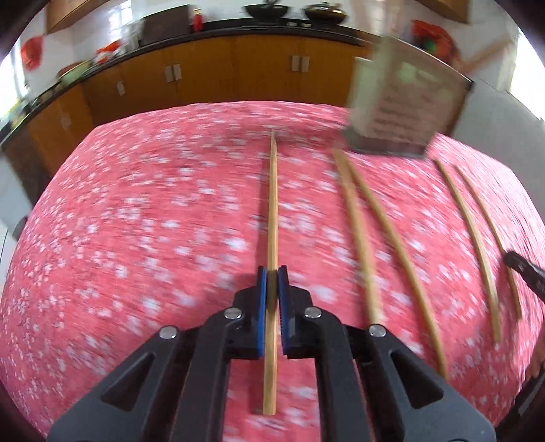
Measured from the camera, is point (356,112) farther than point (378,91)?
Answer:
Yes
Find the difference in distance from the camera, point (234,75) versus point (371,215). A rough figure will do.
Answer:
About 33 inches
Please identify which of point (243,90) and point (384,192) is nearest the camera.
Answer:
Point (384,192)
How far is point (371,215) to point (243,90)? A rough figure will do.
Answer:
About 50 inches
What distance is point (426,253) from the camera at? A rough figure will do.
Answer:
About 6 inches
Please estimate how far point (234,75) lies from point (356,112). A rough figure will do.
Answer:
About 45 inches
